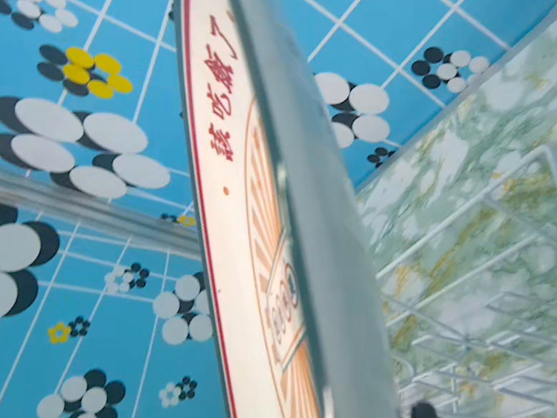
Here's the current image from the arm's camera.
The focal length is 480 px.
| nearest pick (the point at (406, 58), the point at (74, 63)) | the point at (406, 58) |
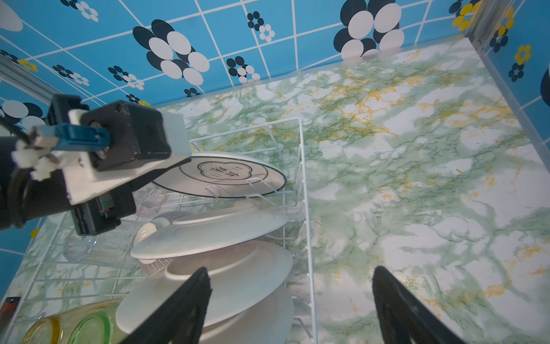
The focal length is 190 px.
| nearest pick (the point at (227, 69), the point at (277, 134)) | the point at (277, 134) |
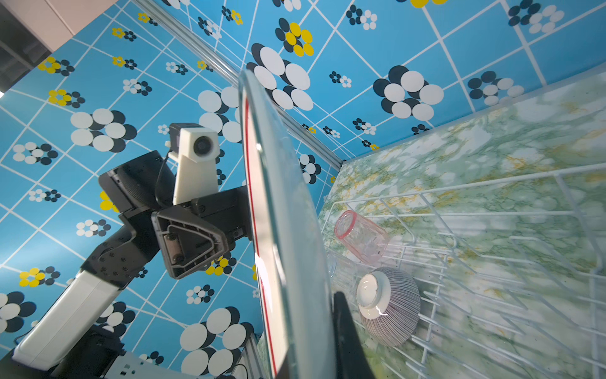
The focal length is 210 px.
| nearest pick (the point at (322, 56), the point at (471, 309)) | the point at (471, 309) |
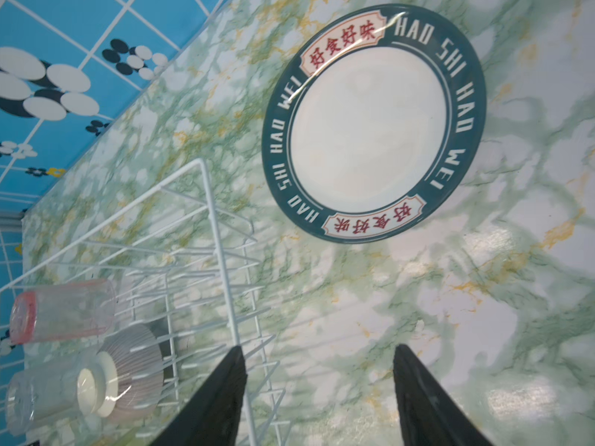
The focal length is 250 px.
| nearest pick (the point at (144, 206), the point at (310, 103)) | the point at (310, 103) |
